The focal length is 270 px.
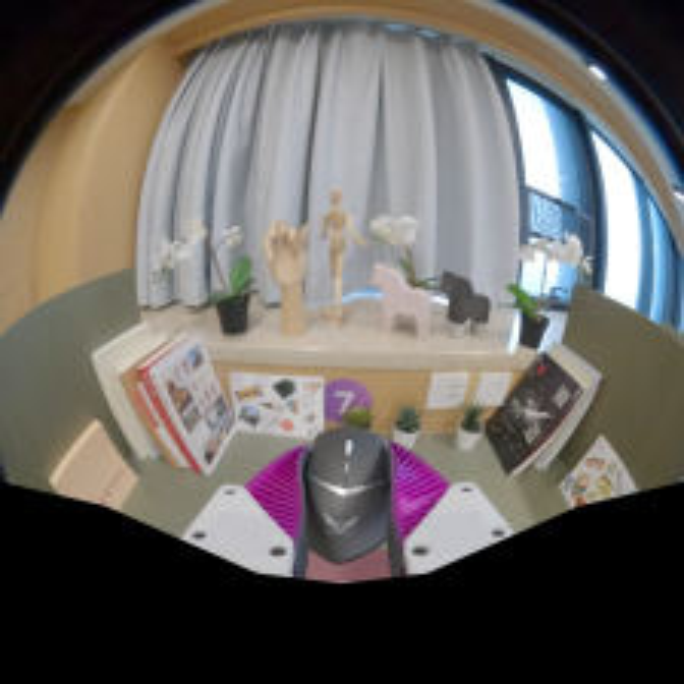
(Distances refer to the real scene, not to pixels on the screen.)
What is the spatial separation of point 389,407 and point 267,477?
0.49 m

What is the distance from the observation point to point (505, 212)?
28.88 inches

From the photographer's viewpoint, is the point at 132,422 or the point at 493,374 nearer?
the point at 132,422

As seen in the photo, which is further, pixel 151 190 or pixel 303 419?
pixel 151 190

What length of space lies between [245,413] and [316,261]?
490 mm

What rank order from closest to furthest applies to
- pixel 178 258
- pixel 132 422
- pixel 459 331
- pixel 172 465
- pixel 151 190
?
pixel 132 422 < pixel 172 465 < pixel 178 258 < pixel 459 331 < pixel 151 190

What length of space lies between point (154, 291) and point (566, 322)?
49.60 inches

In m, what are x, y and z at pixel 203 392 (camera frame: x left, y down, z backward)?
(0.289, 0.106, -0.493)

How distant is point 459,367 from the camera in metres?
0.53

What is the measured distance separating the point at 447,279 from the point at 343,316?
292 millimetres

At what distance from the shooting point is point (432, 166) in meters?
0.68

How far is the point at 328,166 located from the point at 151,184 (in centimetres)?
66.4

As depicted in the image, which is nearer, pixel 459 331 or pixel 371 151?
pixel 459 331

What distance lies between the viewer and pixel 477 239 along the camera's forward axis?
0.76 m

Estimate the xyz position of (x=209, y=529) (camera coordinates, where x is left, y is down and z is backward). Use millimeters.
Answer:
(45, 64, -64)

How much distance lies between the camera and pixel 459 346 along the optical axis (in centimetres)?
54.5

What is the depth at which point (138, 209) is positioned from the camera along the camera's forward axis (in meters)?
0.69

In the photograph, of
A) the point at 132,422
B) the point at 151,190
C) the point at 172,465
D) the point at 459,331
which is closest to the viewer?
the point at 132,422

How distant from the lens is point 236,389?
56.2 cm

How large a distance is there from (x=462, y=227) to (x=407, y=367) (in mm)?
569

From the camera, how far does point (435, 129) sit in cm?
66.6

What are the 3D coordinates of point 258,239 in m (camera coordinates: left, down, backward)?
(0.278, -0.334, -0.805)

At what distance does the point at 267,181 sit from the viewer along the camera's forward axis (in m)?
0.71
